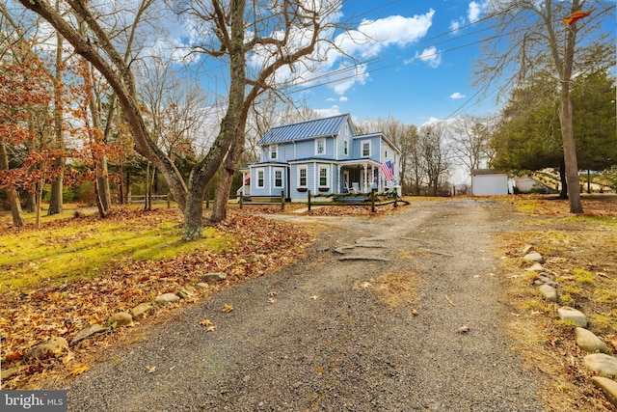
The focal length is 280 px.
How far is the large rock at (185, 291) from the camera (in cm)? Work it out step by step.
Opposite edges: (176, 292), (195, 292)
True size ≈ 32.4 cm
Size in the image = 195 − 176 = 19 px
Depth = focal length × true size / size in the image = 280 × 32.4 / 19 = 477.5 cm
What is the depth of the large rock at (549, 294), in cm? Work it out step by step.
Opposite edges: (539, 291), (557, 291)
True size ≈ 24.6 cm
Size in the image = 557 − 539 = 18 px
Depth = focal length × true size / size in the image = 280 × 24.6 / 18 = 382.7 cm
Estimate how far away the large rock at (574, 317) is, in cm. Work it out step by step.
Opposite edges: (557, 311), (587, 321)
True size ≈ 37.6 cm
Size in the image = √((587 − 557)² + (321 − 311)²) = 32 px
Depth = focal length × true size / size in the image = 280 × 37.6 / 32 = 329.0 cm
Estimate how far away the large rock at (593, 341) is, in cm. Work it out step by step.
Opposite edges: (574, 331), (607, 351)
True size ≈ 39.7 cm
Size in the image = √((607 − 574)² + (351 − 331)²) = 39 px
Depth = focal length × true size / size in the image = 280 × 39.7 / 39 = 285.0 cm
